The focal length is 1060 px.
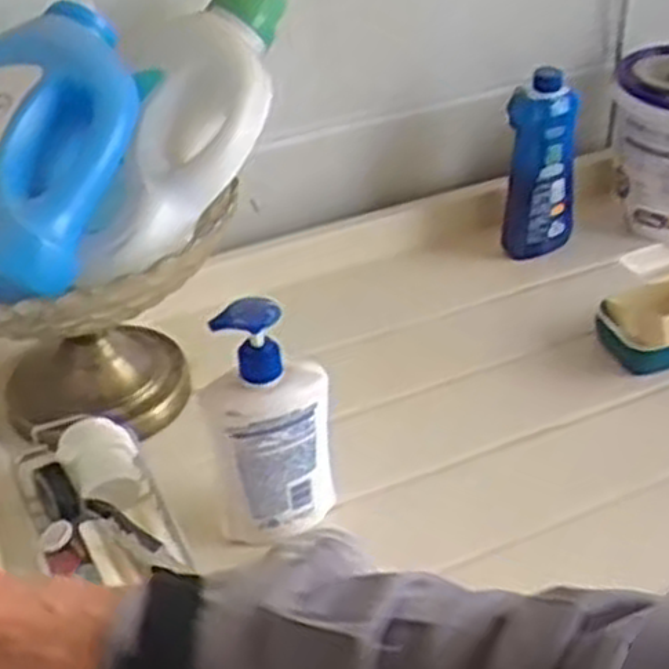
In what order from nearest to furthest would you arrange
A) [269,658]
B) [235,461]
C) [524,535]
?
[269,658], [235,461], [524,535]

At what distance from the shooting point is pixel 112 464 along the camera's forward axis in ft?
2.691

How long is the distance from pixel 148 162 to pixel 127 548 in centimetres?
29.0

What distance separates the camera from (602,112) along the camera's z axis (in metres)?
1.127

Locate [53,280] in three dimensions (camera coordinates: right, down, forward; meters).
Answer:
(-0.190, -0.036, 0.732)

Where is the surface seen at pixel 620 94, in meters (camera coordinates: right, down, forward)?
(0.298, -0.250, 1.106)

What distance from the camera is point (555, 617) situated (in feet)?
1.342

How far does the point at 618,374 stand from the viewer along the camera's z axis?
0.955 metres

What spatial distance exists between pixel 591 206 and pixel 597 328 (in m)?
0.255

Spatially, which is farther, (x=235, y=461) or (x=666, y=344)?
(x=666, y=344)

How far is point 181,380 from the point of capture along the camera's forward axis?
96.4 centimetres

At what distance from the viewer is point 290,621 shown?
1.396ft

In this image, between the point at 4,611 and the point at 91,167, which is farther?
the point at 91,167

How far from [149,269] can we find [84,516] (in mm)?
191

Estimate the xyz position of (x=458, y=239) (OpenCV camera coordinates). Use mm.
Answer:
(139, -106, 1189)

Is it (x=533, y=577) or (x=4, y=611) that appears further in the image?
(x=533, y=577)

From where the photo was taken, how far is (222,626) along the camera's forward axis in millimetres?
433

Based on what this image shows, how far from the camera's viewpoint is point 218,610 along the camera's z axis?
0.440m

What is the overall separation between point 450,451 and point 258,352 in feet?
0.804

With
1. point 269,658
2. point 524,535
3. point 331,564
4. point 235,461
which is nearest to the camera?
point 269,658

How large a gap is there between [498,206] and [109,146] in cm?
53.6

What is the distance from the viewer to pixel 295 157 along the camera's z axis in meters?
1.126

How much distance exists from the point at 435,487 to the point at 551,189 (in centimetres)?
39.0
